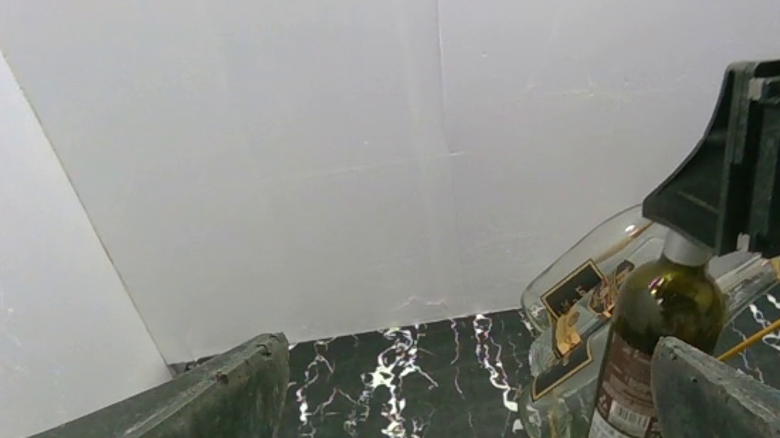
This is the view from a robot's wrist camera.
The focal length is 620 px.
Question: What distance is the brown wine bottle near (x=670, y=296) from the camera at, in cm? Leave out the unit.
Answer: 39.3

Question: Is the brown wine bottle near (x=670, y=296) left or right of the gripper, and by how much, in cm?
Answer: 12.6 to the right

